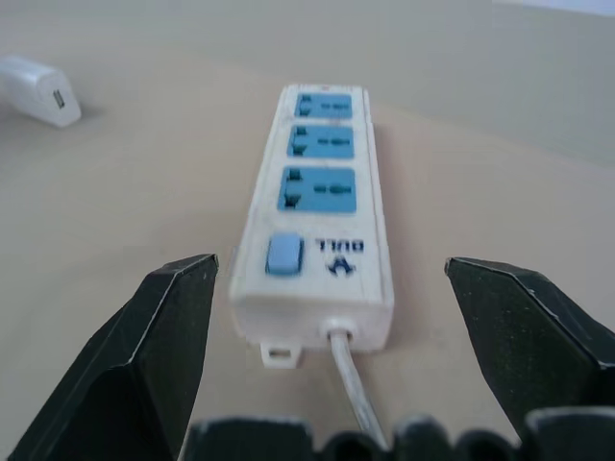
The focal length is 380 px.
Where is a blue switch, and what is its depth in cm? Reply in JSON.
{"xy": [284, 254], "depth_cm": 14.0}
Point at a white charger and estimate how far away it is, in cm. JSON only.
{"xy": [36, 88], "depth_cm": 25.8}
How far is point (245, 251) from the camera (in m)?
0.15
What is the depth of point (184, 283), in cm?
7.8
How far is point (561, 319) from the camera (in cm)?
6.4
